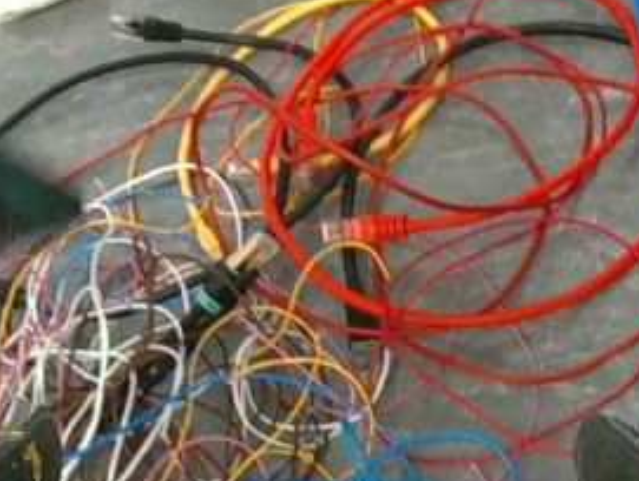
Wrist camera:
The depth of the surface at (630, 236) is thirty-nine centimetres.
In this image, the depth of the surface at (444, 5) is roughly fifty-one centimetres.
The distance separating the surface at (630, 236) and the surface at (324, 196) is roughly fourteen centimetres.
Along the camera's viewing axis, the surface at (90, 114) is fifty-nine centimetres out.
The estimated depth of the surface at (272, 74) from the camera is fifty-three centimetres.
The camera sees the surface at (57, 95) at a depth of sixty-one centimetres.
